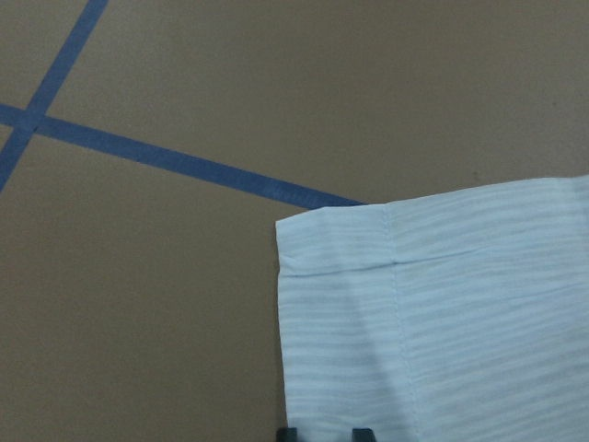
Which one is farther, camera-wise: pixel (515, 333) or pixel (345, 88)?
pixel (345, 88)
How far back from the lens is the cuff at pixel (341, 350) in m?
0.166
Does the camera see pixel (171, 32) from a shorter distance than pixel (202, 213)?
No.
Is it pixel (82, 40) or pixel (491, 391) that's farther from the camera?
pixel (82, 40)
Estimate, in the real 3D scene, the distance from pixel (345, 88) to the cuff at pixel (341, 350). Use m.
0.122
What's the distance to pixel (3, 398) from the camera position in m?
0.161
